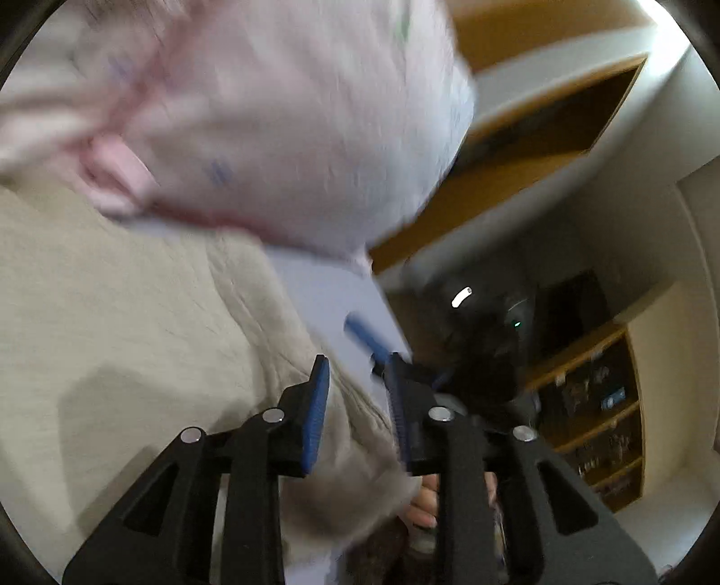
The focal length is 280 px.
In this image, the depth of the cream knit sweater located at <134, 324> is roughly 131 millimeters.
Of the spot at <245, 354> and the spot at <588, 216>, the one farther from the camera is the spot at <588, 216>.
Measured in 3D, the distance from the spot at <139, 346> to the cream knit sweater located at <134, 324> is 14 millimeters.
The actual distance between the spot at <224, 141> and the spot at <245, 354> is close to 161 millimeters.
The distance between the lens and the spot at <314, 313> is 320 millimeters.
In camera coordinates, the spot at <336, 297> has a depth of 386 millimeters.
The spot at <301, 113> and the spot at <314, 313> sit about 214 millimeters from each other.
